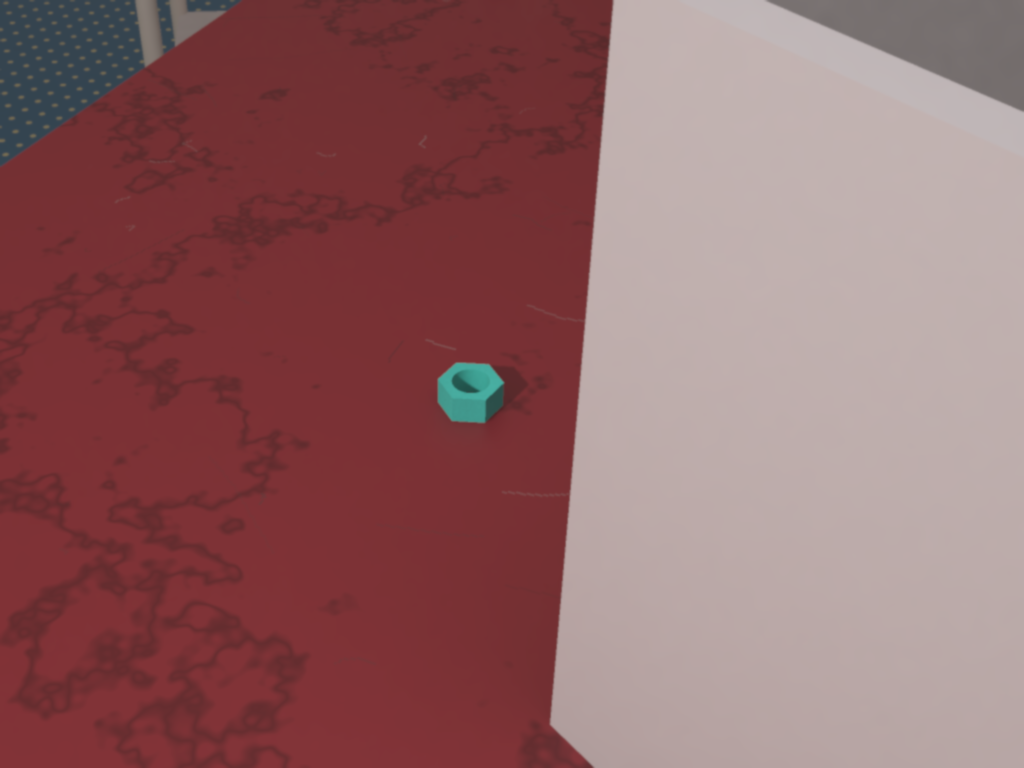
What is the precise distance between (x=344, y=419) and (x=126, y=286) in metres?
0.10

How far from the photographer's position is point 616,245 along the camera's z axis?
20.9 centimetres

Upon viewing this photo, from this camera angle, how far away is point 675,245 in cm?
19.9

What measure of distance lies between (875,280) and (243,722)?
18.1 centimetres

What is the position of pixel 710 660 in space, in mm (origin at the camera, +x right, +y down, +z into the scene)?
(35, 49, 234)

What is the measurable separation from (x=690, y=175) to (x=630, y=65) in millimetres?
18

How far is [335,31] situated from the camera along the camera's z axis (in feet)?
1.87

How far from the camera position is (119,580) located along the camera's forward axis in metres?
0.32

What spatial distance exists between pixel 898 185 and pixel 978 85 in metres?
0.10

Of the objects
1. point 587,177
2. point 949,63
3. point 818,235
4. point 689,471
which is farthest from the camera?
point 587,177

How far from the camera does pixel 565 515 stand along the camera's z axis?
344 mm

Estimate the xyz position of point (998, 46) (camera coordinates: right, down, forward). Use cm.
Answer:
(9.2, -6.4, 25.0)

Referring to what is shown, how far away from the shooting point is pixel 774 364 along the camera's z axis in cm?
19.2

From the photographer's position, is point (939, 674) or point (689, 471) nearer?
point (939, 674)

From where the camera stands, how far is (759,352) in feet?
0.64

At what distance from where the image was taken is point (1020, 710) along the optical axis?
18.1cm

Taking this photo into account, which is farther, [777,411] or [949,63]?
[949,63]

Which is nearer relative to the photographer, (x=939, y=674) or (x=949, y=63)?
(x=939, y=674)

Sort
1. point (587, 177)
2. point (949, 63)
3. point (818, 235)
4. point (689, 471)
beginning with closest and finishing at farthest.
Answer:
point (818, 235), point (689, 471), point (949, 63), point (587, 177)

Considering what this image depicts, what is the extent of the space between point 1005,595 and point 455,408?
0.21 meters

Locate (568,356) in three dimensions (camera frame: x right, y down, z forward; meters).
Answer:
(0.017, -0.008, 0.397)

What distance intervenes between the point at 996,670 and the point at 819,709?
0.04 meters

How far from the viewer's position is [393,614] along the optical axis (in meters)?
0.32
